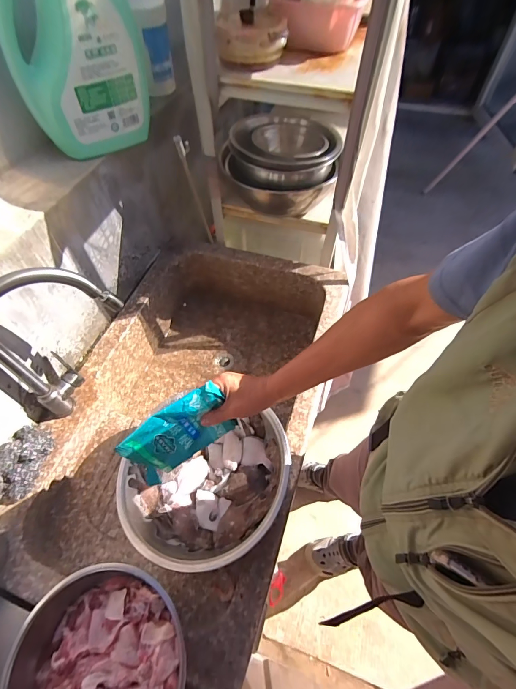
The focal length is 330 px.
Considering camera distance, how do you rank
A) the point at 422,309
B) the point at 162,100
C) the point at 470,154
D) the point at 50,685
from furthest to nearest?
the point at 470,154 > the point at 162,100 > the point at 50,685 > the point at 422,309

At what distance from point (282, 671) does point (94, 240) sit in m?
1.209

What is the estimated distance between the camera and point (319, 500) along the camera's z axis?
1256 millimetres

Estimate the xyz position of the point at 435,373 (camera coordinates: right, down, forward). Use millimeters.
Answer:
(162, 26, 302)

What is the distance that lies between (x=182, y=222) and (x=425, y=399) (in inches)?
36.43

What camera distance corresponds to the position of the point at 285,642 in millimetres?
1059

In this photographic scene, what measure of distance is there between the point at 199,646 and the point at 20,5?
3.235 ft

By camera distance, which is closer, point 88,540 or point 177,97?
point 88,540

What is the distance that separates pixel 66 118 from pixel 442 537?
0.824 m

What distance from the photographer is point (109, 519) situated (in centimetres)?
64.9

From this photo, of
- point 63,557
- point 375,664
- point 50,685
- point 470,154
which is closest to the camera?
point 50,685

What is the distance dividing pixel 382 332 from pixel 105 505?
0.624 m

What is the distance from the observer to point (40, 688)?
455mm

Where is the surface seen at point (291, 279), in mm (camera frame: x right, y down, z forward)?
(95, -185, 950)

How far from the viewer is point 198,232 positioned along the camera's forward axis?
107.7 centimetres

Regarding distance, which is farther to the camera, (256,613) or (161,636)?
(256,613)

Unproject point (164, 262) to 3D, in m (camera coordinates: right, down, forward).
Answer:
(-0.267, -0.233, 0.944)

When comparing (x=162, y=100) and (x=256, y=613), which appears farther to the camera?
(x=162, y=100)

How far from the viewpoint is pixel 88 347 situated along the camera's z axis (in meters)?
0.794

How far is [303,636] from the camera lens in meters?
1.065

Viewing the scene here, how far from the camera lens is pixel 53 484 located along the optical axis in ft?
2.170

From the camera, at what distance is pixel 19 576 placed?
0.560 metres

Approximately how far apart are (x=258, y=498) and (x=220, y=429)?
148mm
